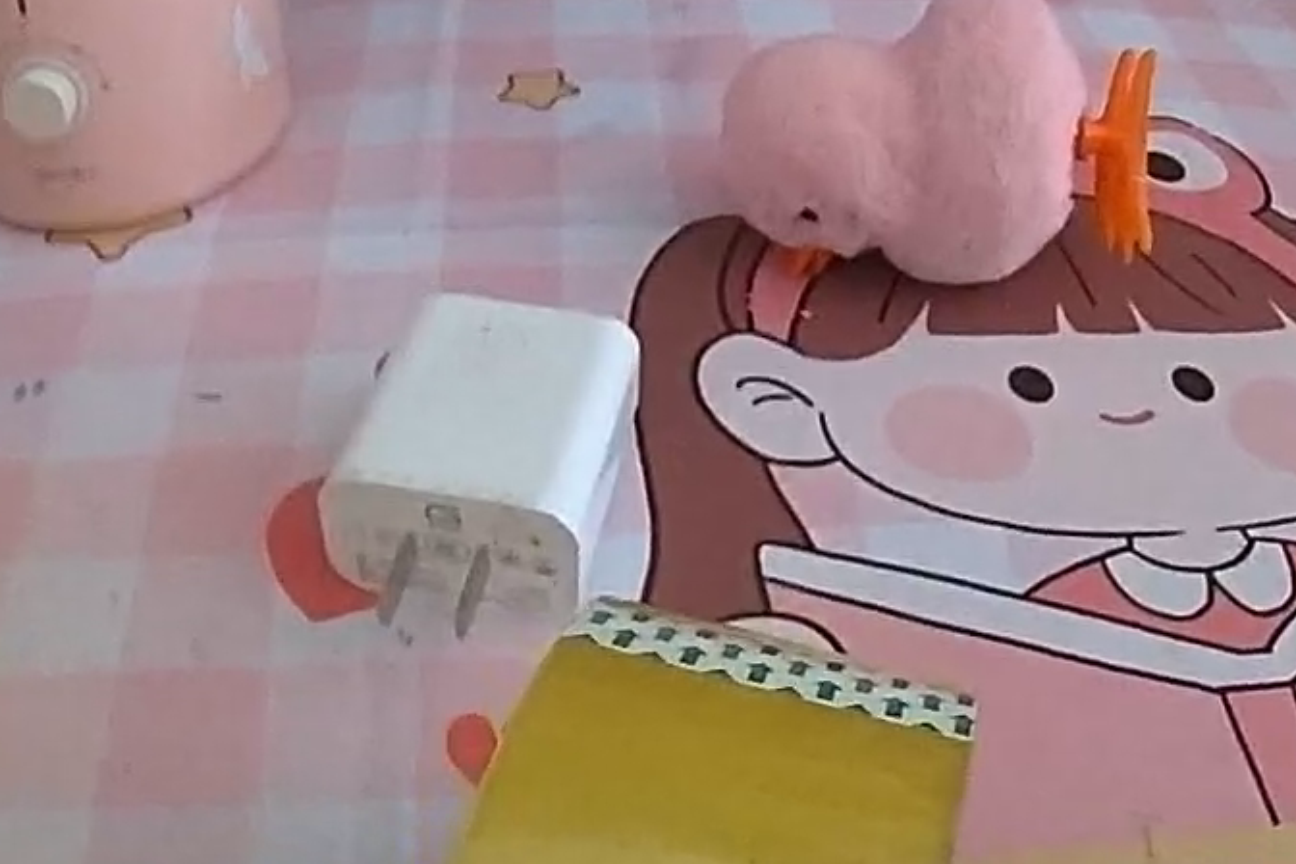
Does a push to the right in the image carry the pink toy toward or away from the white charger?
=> away from
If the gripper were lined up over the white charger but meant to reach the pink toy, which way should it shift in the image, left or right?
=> right
